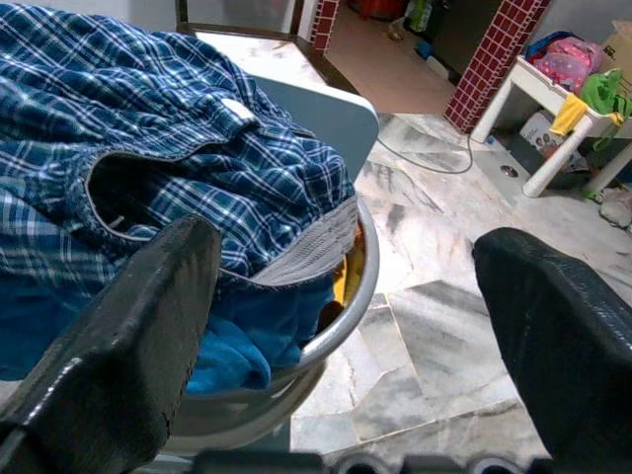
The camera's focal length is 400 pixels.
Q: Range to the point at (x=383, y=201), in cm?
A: 140.4 cm.
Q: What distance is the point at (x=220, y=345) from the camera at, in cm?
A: 23.1 cm.
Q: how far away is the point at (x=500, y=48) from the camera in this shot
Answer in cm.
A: 168.2 cm.
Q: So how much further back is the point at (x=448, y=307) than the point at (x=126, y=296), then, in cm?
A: 108.3 cm.
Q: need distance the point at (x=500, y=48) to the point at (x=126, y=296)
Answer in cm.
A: 198.4 cm.
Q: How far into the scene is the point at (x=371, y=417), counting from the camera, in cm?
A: 88.9 cm.
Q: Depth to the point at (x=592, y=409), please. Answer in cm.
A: 6.3 cm.
